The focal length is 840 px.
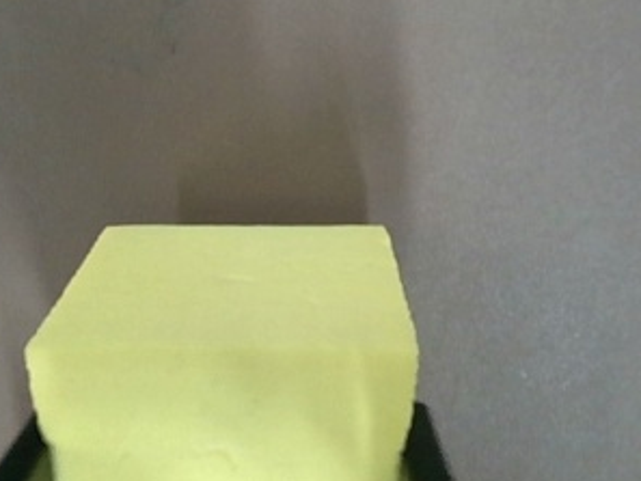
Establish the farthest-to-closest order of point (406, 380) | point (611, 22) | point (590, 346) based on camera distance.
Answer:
point (590, 346)
point (611, 22)
point (406, 380)

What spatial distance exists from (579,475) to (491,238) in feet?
0.22

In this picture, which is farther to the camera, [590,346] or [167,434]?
[590,346]

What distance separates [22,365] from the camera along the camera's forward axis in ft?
0.69

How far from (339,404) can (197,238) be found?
0.06 metres

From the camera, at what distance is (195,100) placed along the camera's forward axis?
19.0 centimetres

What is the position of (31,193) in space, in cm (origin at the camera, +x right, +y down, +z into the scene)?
(-6.9, -1.1, 19.7)

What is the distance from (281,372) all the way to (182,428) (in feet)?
0.07

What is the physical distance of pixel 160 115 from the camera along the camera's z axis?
191 millimetres

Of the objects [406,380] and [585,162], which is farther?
[585,162]

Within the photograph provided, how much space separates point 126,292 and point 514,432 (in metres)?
0.11

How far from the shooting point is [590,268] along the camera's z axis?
0.20m

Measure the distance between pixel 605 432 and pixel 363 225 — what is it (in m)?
0.08

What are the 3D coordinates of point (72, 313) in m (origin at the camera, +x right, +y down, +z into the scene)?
(-0.045, 0.013, 0.152)

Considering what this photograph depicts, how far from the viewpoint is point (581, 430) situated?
0.698ft

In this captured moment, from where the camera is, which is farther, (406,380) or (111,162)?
(111,162)

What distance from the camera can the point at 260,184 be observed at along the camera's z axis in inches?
7.70

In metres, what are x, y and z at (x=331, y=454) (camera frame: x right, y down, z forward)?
(0.002, 0.036, 0.146)

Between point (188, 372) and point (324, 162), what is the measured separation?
2.74 inches

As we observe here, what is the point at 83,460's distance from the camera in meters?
0.15

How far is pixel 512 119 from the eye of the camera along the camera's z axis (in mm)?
190

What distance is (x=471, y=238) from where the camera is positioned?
0.651 ft

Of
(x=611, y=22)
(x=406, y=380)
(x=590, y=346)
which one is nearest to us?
(x=406, y=380)
